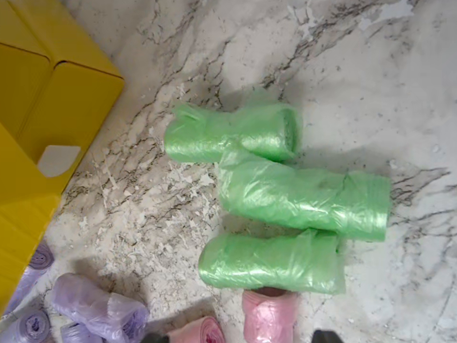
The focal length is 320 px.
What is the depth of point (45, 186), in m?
0.141
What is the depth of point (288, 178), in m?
0.216
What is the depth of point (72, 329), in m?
0.321
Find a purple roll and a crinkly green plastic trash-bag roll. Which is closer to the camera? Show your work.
Purple roll: at (112, 315), depth ≈ 28.8 cm
Crinkly green plastic trash-bag roll: at (271, 192), depth ≈ 21.7 cm
Depths: 21.7 < 28.8
Closer to the camera: crinkly green plastic trash-bag roll
